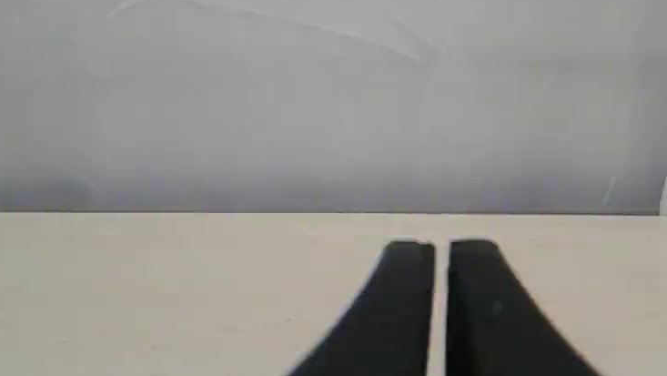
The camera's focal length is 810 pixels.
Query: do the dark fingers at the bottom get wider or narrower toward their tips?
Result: they get narrower toward their tips.
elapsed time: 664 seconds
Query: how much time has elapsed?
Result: 664 seconds have elapsed.
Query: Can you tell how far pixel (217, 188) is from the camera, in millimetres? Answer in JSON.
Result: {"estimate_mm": 764}
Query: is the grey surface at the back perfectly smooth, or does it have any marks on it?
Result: it has a few faint crease-like lines on it, mostly near the top.
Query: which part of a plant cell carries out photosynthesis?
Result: the chloroplast carries out photosynthesis.
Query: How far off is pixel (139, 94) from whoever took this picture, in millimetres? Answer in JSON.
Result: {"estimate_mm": 731}
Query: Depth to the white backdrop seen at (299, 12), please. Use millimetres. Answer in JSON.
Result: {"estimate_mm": 697}
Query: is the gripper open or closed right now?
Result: it looks almost closed, with just a thin gap between the fingers.
